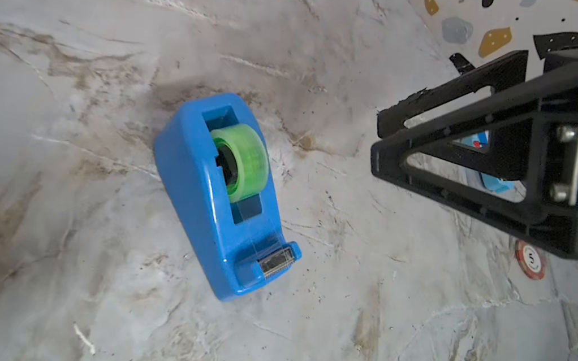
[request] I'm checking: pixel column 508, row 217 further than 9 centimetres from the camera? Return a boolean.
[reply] True
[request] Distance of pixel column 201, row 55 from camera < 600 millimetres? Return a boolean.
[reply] True
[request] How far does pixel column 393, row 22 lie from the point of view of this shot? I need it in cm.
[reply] Depth: 47.2 centimetres.
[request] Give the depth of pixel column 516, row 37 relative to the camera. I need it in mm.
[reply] I'd say 529 millimetres.
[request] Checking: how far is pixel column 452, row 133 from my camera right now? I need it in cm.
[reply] 17.5 centimetres, roughly.
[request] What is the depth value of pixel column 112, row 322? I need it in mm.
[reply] Maybe 204 millimetres.
